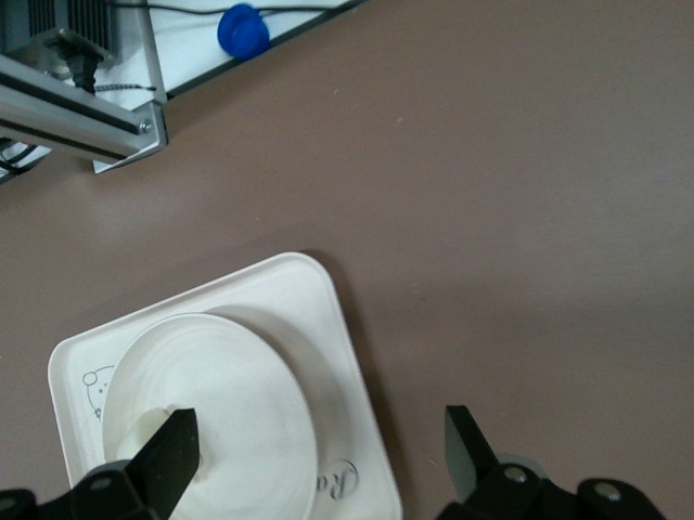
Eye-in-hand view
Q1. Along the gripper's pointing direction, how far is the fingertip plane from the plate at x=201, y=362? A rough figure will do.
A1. 7 inches

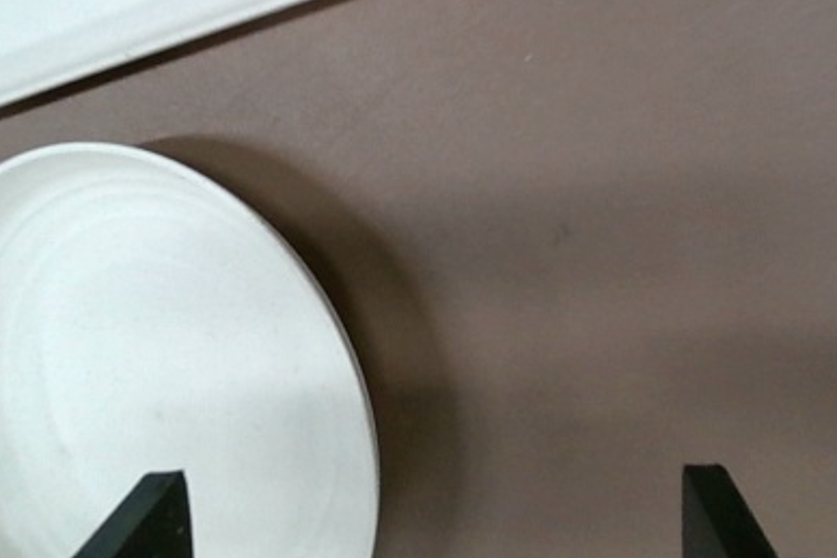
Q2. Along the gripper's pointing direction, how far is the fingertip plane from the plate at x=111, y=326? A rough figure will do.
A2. 5 inches

